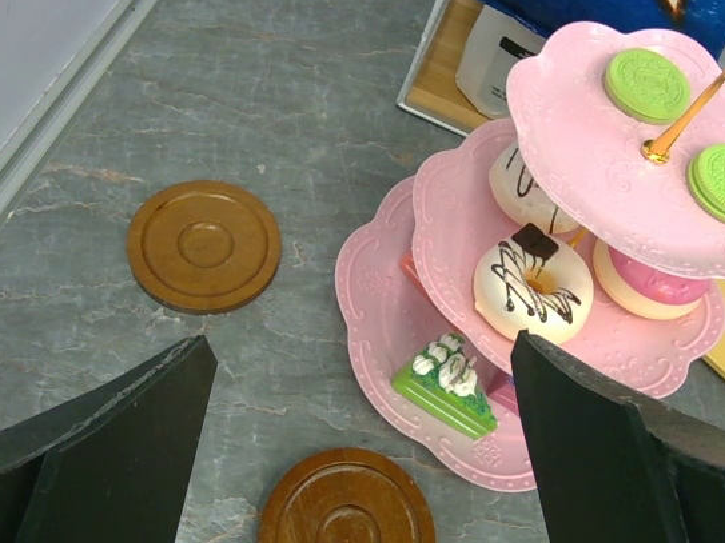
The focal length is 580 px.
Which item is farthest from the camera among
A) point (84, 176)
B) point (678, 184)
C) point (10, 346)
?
point (84, 176)

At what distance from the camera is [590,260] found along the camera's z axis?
354mm

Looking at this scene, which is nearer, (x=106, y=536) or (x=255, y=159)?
(x=106, y=536)

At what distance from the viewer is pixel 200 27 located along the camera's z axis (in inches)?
21.36

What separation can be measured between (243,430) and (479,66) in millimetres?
371

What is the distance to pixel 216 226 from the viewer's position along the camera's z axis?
1.429 ft

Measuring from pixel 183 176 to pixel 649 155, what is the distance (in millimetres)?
335

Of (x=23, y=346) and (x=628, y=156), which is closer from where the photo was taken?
(x=628, y=156)

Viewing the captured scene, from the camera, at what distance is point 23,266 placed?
0.397 metres

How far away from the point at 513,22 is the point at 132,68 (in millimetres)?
325

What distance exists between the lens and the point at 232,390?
0.386 metres

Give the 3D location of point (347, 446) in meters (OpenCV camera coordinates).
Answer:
(-0.010, 0.117, 0.384)

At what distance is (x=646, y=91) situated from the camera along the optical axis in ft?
0.948

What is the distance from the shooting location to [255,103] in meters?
0.512

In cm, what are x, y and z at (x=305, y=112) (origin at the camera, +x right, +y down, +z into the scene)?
(-5.1, -14.2, 51.8)

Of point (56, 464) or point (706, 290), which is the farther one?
point (706, 290)

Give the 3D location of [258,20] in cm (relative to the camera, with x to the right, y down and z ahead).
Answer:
(-10.1, -24.4, 56.3)

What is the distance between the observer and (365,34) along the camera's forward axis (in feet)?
1.928

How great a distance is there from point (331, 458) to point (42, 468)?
31.3 cm

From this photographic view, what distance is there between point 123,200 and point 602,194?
1.118ft

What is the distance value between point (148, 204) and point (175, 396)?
34.4 centimetres

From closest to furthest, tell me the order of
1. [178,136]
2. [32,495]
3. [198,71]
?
[32,495]
[178,136]
[198,71]

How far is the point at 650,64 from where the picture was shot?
0.296m
